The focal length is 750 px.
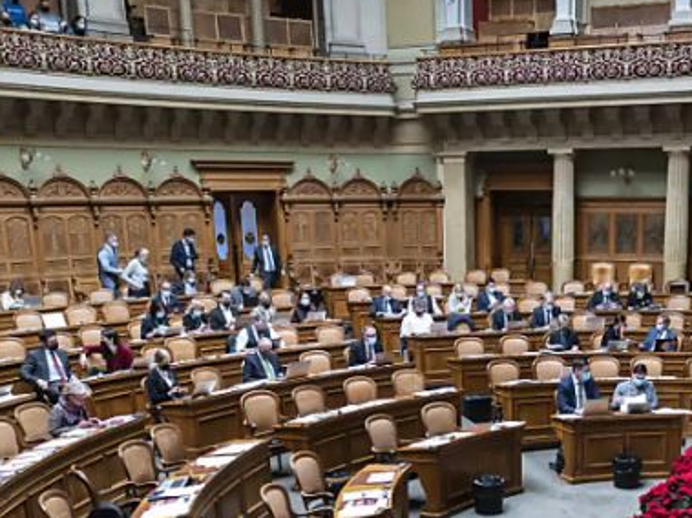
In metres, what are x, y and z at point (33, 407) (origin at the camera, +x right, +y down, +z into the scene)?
(-3.22, 1.62, 8.88)

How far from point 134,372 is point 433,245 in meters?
11.4

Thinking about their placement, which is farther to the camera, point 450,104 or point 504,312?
point 450,104

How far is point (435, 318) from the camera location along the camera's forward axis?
13.7 metres

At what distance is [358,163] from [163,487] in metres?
14.9

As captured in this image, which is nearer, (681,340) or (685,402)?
(685,402)

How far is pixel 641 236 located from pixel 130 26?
13343 millimetres

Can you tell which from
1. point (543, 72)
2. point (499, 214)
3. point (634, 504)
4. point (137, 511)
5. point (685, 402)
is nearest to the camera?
point (137, 511)

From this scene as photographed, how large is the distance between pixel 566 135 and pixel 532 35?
256 cm

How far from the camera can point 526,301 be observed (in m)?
15.1

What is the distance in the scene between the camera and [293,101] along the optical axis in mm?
19365

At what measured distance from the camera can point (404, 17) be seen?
20.5m

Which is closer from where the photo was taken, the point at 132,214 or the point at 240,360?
the point at 240,360

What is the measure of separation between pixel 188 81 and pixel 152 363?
10.0 meters

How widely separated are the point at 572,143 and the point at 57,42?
37.3 ft

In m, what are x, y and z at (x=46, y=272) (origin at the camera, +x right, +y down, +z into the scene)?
(-6.35, 0.36, 18.41)

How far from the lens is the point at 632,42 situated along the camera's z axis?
16.7m

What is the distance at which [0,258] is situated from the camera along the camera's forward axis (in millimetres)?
17960

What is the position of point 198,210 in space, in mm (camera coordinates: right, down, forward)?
(-3433, -1148, 19796)

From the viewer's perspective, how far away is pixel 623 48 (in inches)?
644

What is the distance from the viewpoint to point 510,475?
27.6ft

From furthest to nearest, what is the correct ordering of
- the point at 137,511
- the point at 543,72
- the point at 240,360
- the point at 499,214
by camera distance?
1. the point at 499,214
2. the point at 543,72
3. the point at 240,360
4. the point at 137,511

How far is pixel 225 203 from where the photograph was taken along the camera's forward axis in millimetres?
20689
